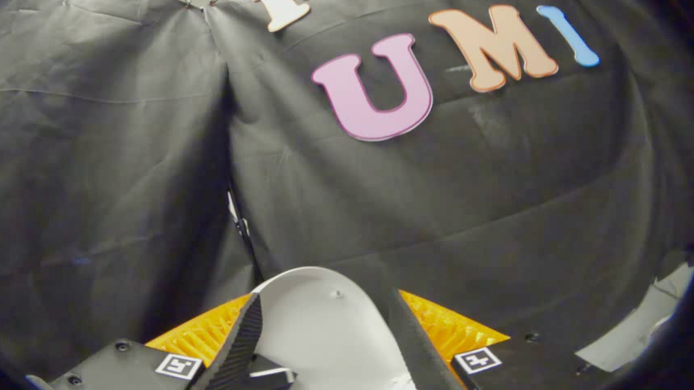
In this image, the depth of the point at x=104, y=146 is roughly 0.396 m.
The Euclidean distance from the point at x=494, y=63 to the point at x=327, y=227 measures 0.696 m.
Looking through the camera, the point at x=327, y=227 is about 0.709 m away.
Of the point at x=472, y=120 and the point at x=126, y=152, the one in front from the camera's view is the point at x=126, y=152.
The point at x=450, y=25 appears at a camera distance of 0.561 m.
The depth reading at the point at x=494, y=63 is 0.551 m.
